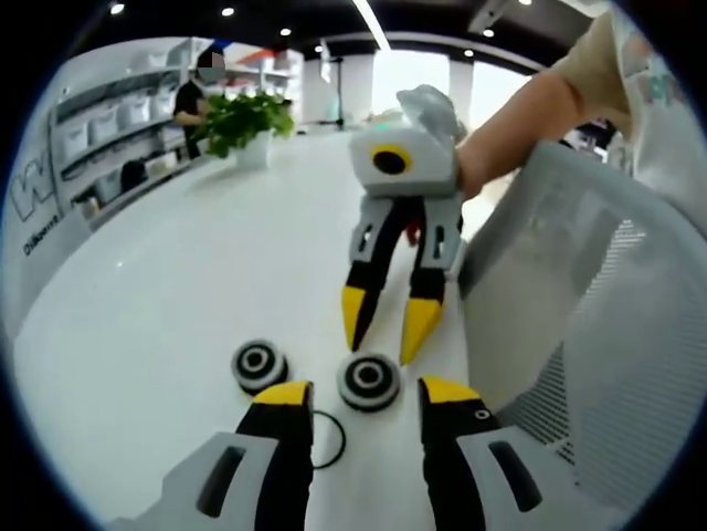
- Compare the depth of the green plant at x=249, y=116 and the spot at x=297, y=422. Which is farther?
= green plant at x=249, y=116
